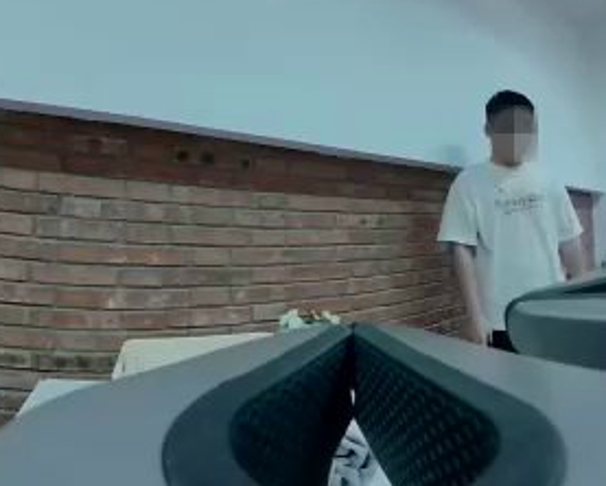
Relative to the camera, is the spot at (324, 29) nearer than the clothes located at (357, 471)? no
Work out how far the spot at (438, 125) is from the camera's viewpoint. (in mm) 1161mm
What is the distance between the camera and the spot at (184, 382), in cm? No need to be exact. 9cm
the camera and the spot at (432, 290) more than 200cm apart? no
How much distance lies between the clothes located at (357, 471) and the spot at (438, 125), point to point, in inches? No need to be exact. 46in
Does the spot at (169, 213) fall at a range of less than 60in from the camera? yes
